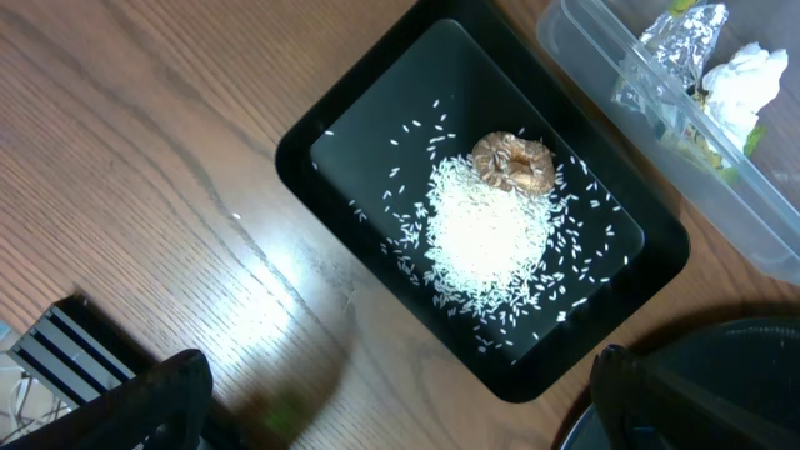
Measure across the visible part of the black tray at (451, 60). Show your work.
Physical size: about 28.0 cm
Edges: (356, 63), (616, 325)
Size in pixels = sqrt((616 - 356)^2 + (325 - 63)^2) = 369 px
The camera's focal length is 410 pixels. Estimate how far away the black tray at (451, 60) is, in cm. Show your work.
Distance from the camera = focal length * physical size / size in pixels = 410 * 28.0 / 369 = 31.1 cm
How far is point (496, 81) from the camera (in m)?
0.313
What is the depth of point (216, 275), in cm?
33.7
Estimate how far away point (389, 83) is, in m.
0.313
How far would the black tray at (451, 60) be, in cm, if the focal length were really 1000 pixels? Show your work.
Distance from the camera = focal length * physical size / size in pixels = 1000 * 28.0 / 369 = 75.9 cm
